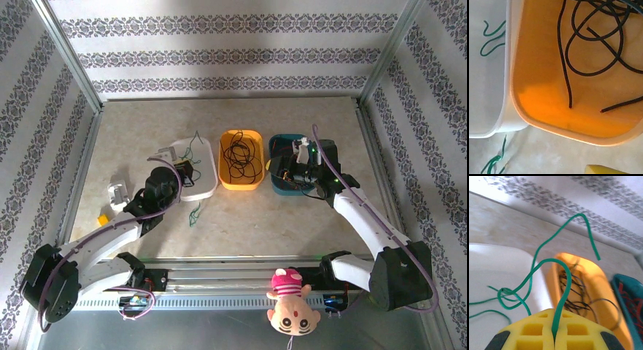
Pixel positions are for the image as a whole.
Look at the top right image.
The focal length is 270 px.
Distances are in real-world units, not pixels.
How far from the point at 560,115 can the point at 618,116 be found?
5.9 cm

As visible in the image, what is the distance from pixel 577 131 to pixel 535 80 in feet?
0.320

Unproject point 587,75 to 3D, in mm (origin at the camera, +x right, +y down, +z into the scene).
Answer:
(32, -12, 287)

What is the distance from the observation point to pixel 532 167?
34.3cm

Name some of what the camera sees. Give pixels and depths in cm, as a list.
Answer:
- orange bin (527,108): 27.8 cm
- short green scrap (489,170): 39.5 cm

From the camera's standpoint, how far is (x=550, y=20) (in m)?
0.312

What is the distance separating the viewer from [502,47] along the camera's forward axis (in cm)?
41.9

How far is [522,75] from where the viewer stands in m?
0.292

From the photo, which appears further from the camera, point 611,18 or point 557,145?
point 557,145

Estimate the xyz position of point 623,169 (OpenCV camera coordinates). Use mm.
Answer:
(61, 76, 261)

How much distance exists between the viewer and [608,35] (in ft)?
0.889

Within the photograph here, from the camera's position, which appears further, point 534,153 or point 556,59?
point 534,153

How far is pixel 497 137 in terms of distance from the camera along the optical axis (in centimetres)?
40.2

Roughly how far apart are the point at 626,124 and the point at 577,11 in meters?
0.140

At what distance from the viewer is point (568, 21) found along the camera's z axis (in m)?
0.322

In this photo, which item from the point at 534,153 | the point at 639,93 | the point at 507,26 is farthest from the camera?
the point at 534,153

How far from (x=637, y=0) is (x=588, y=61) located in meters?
0.078

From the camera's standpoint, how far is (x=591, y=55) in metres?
0.297
